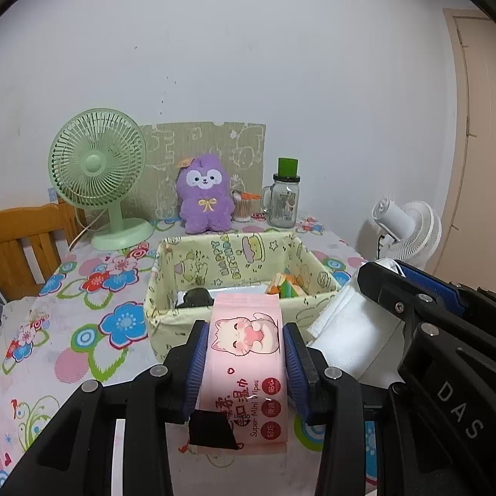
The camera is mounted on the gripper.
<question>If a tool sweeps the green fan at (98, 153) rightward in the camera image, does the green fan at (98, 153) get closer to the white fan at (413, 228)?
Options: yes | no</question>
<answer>yes</answer>
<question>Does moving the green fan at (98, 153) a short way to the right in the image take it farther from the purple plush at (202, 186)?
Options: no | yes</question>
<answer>no</answer>
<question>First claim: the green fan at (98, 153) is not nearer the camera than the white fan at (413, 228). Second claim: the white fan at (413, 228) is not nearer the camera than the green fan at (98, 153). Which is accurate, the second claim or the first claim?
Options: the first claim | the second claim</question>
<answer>the second claim</answer>
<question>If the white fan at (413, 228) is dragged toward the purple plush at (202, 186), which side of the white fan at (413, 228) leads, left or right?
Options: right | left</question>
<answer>left</answer>
